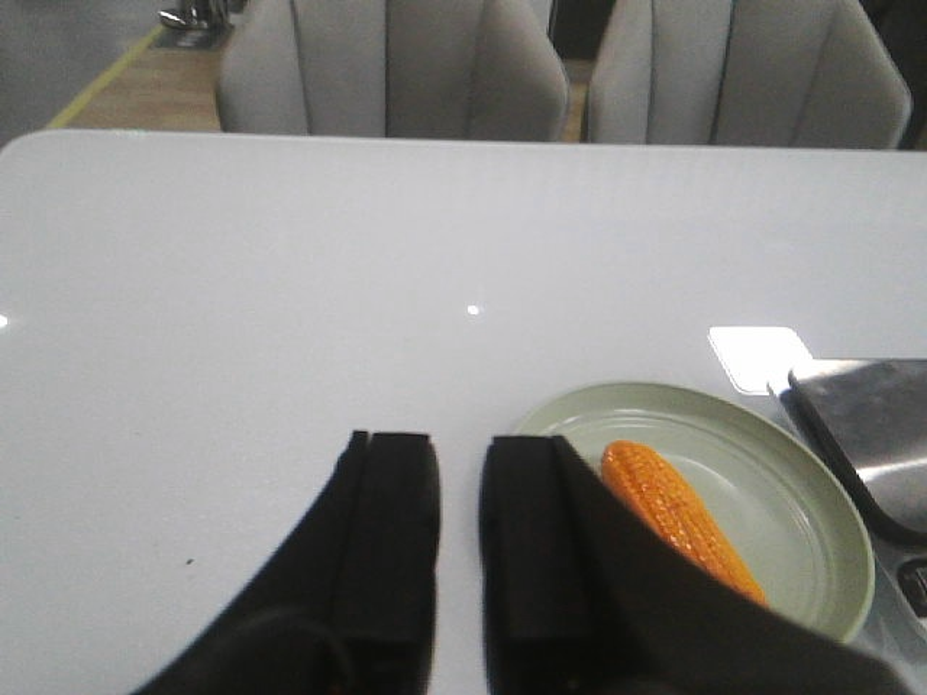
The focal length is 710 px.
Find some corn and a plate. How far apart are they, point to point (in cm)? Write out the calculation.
Corn: pixel (642, 478), depth ≈ 39.0 cm
Plate: pixel (787, 514), depth ≈ 41.2 cm
Offset across the image ≈ 9.2 cm
Depth offset = 41.2 - 39.0 = 2.2 cm
Distance = √(offset across the image² + depth offset²) = √(9.2² + 2.2²) = 9.5 cm
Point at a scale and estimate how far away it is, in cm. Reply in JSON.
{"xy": [858, 411], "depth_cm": 44.4}
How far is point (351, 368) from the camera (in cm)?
51.3
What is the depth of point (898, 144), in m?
1.075
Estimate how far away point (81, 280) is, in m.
0.586
